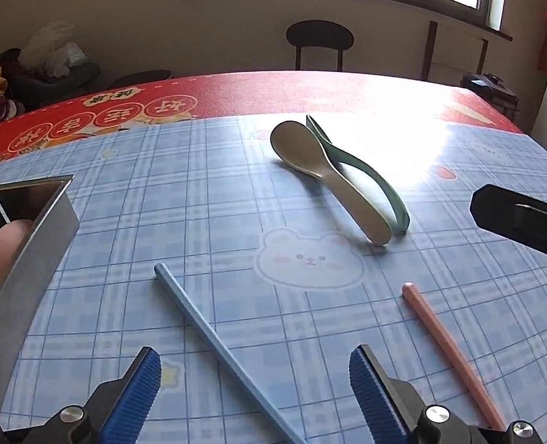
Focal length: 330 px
**Question:** Which is more close to camera, pixel (300,350) or pixel (323,8)?
(A) pixel (300,350)
(B) pixel (323,8)
**Answer:** (A)

**Question:** Depth of pixel (245,57) minus depth of pixel (251,113)?
(A) 757 mm
(B) 364 mm
(C) 1572 mm
(D) 176 mm
**Answer:** (A)

**Question:** Give the depth of pixel (32,236) relative to the camera.
(A) 150 mm
(B) 92 mm
**Answer:** (A)

**Question:** is the camera less than 200 mm away from pixel (2,149)
(A) No
(B) Yes
**Answer:** (A)

**Question:** distance from pixel (2,149) to pixel (32,236)?
(A) 623 mm
(B) 346 mm
**Answer:** (B)

**Question:** In this picture, how far from the camera is pixel (180,405)?
(A) 125 mm
(B) 236 mm
(C) 445 mm
**Answer:** (A)

**Question:** Give the 3D distance separating pixel (251,113) and pixel (300,350).
(A) 557 mm
(B) 296 mm
**Answer:** (B)

